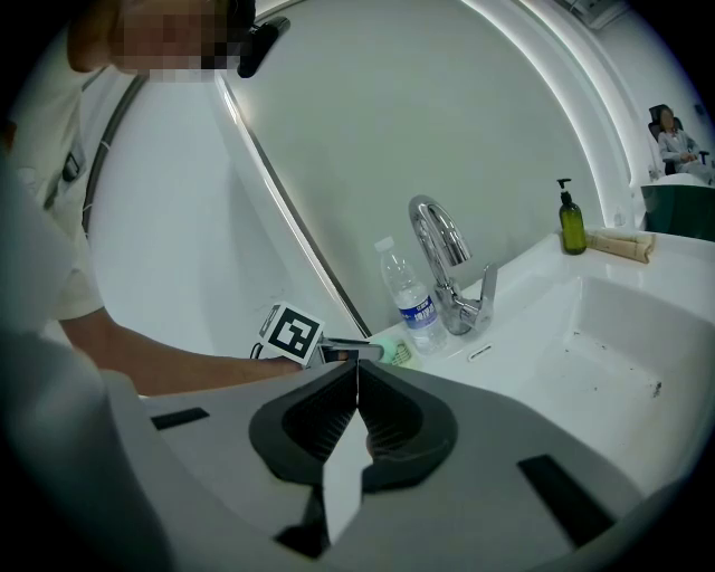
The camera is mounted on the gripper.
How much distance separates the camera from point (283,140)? It's 44.8 cm away.
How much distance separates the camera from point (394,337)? It's 34.9 cm away.
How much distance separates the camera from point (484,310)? It's 21.9 cm away.
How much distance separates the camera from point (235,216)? It's 33.6 cm away.
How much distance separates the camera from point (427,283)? It's 55.7 cm away.
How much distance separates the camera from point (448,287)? It's 27.5 cm away.
